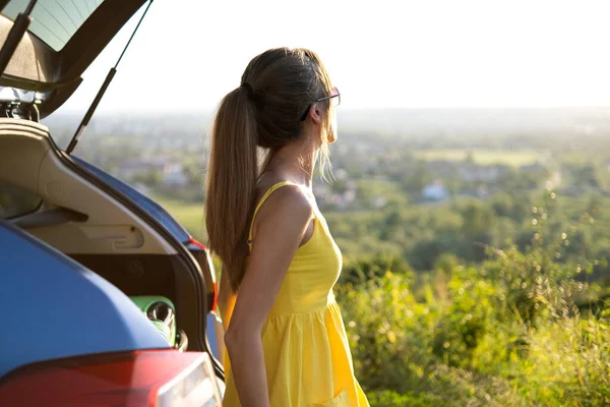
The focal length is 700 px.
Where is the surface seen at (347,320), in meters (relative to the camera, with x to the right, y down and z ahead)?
(0.28, 0.77, 4.66)

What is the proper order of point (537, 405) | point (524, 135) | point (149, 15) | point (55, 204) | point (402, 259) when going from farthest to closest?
point (524, 135), point (402, 259), point (537, 405), point (55, 204), point (149, 15)

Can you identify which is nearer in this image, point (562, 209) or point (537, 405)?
point (537, 405)

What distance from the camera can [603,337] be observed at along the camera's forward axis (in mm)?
3023

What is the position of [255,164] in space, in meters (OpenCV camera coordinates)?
(-0.13, -0.10, 1.79)

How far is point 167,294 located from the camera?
2.77 meters

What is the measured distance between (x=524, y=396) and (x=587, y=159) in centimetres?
2345

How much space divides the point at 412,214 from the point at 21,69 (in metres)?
23.3

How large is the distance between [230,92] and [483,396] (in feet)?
6.75

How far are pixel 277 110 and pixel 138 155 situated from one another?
3354 cm

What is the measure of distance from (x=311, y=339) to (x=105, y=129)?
32472 millimetres

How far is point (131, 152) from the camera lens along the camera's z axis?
34.1 meters

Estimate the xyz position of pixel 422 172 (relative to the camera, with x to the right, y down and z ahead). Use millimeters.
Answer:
(5140, -1357, 30766)

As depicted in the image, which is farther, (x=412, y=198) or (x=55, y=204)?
(x=412, y=198)

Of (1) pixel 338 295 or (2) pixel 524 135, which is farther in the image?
(2) pixel 524 135

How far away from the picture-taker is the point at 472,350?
14.5ft

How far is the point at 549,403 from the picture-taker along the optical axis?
3.03m

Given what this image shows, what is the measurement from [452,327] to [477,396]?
1.05 meters

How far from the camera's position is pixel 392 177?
29938 mm

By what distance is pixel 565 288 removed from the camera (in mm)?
3473

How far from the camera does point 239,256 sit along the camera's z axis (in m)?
1.82

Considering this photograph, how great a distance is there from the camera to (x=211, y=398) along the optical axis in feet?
4.65

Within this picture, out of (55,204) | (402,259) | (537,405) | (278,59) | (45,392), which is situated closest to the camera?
(45,392)
